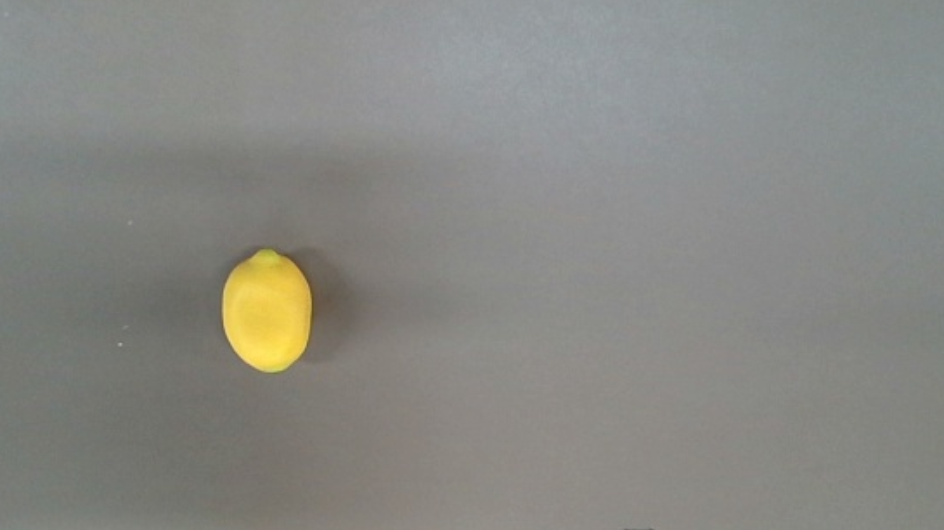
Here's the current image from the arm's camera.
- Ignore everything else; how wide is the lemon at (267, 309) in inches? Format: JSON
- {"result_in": 2.5}
